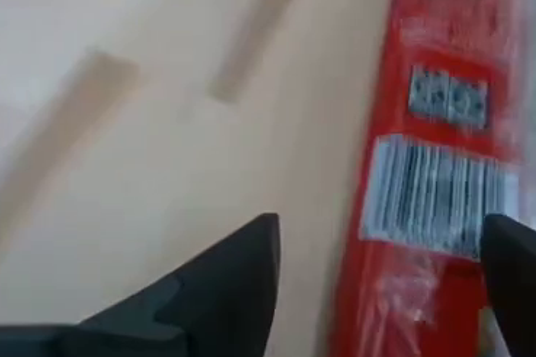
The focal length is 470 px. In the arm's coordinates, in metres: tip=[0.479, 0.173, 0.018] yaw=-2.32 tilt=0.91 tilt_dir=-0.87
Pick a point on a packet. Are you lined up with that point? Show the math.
Packet: pixel (449, 198)
Going straight down, the gripper lands at: (382, 239)
Gap right in the image ≈ 0.018 m
Gap up in the image ≈ 0.011 m
Image right, in the arm's axes = (cos(yaw), sin(yaw)) = (cos(-2.32), sin(-2.32)) = (-0.681, -0.732)
Image up, in the arm's axes = (-sin(yaw), cos(yaw)) = (0.732, -0.681)
Move = gap right × image right + gap up × image up = 0.018 × (-0.681, -0.732) + 0.011 × (0.732, -0.681) = (-0.004, -0.021) m
New position = tip + move = (0.479, 0.173) + (-0.004, -0.021) = (0.475, 0.152) m
Length of the move = √((-0.004)² + (-0.021)²) = 0.021 m
Lined up (within 0.02 m)? 0.021 ≥ 0.02, so no
